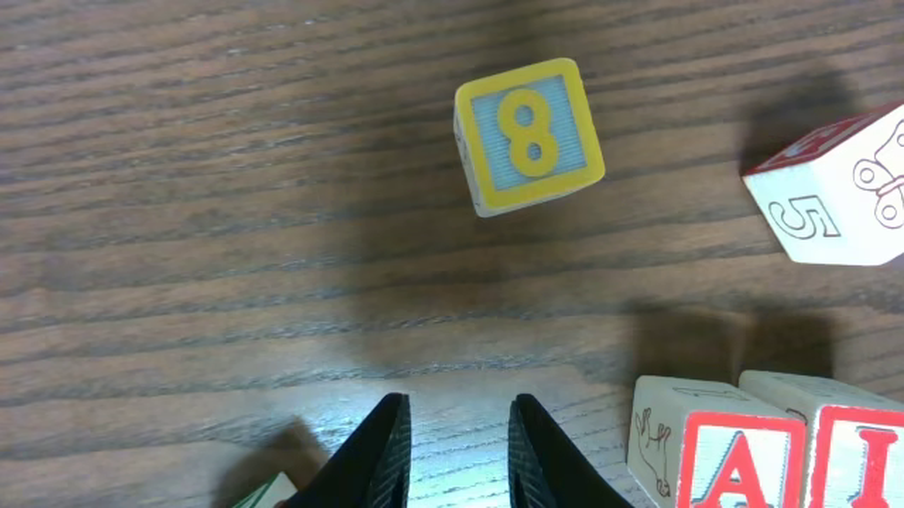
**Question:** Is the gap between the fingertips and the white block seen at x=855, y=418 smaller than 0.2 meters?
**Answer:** Yes.

